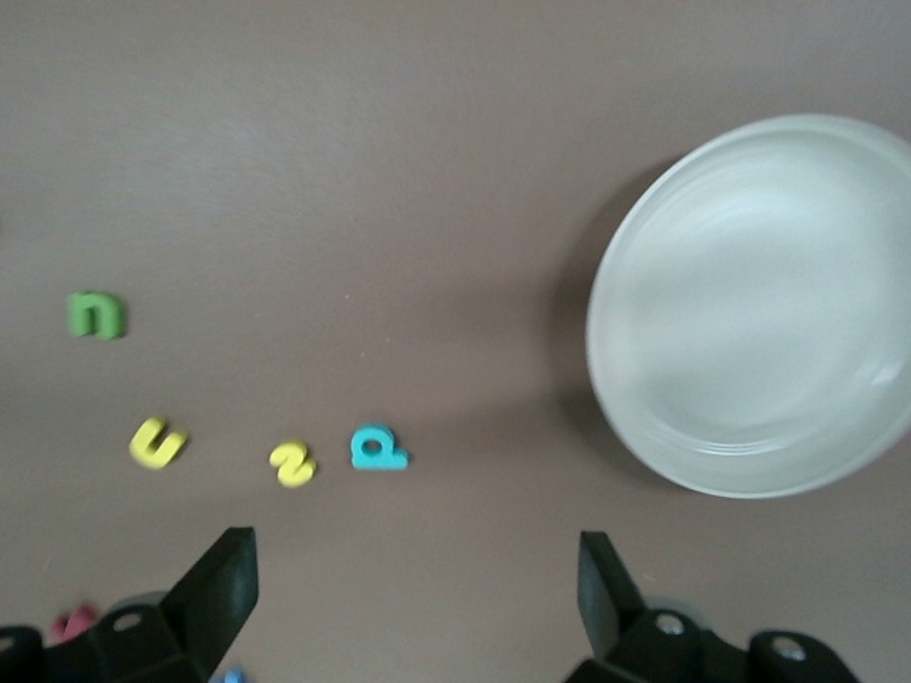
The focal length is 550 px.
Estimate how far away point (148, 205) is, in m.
0.288
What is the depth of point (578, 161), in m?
0.288
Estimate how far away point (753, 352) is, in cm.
30.8
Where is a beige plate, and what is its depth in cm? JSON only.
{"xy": [753, 305], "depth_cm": 30.1}
